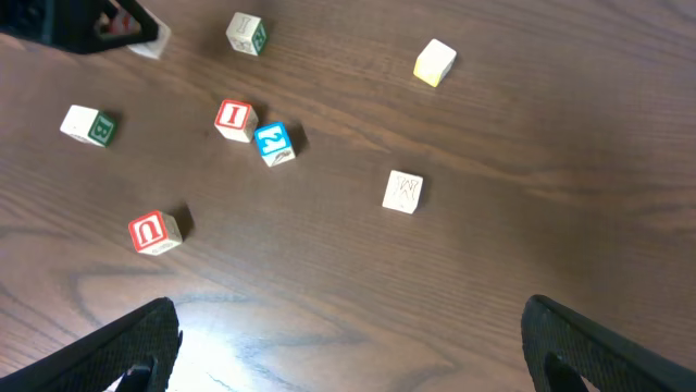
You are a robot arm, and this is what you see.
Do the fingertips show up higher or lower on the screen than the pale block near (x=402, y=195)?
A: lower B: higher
A
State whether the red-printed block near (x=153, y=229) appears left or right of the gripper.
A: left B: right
A
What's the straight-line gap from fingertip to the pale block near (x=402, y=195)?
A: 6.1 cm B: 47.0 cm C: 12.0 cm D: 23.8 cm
D
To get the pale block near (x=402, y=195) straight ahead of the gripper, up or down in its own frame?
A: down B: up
A
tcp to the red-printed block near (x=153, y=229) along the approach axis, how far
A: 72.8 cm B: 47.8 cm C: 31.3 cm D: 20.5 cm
D
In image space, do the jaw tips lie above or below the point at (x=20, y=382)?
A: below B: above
B
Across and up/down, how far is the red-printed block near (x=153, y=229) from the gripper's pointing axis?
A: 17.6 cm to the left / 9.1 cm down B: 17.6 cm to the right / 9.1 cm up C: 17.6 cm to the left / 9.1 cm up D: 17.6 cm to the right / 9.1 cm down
A
